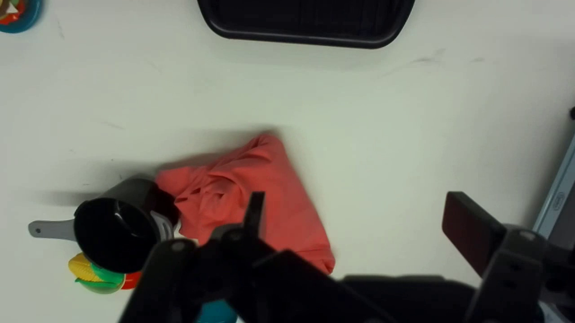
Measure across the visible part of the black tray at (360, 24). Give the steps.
Physical span ≈ 23.2 cm
Edge pixels: (208, 24), (404, 24)
Span in the image = 404 − 208 = 196 px
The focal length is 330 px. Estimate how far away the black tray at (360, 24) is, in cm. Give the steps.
Depth = focal length × physical span / span in the image = 330 × 23.2 / 196 = 39.1 cm
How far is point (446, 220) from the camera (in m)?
0.157
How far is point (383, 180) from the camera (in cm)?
47.8
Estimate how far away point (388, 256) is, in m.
0.520
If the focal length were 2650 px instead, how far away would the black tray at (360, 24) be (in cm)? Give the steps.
Depth = focal length × physical span / span in the image = 2650 × 23.2 / 196 = 313.7 cm
